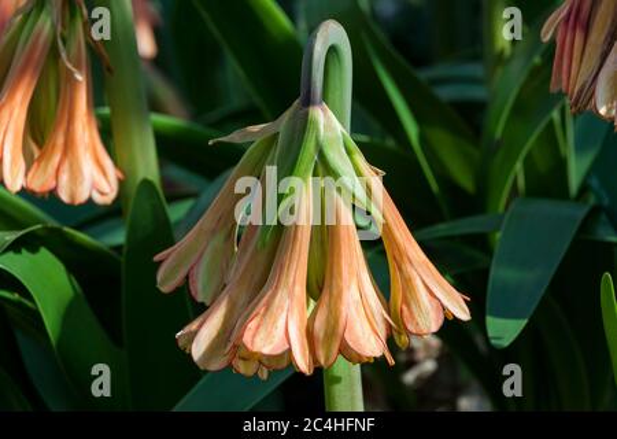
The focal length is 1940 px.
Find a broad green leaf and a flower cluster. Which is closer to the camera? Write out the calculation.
Broad green leaf: pixel (152, 309), depth ≈ 79.9 cm
Flower cluster: pixel (303, 261), depth ≈ 61.5 cm
Compare the depths: 61.5 < 79.9
Closer to the camera: flower cluster
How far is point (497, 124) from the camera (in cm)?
87.4
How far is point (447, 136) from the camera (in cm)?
91.8
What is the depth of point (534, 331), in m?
0.893
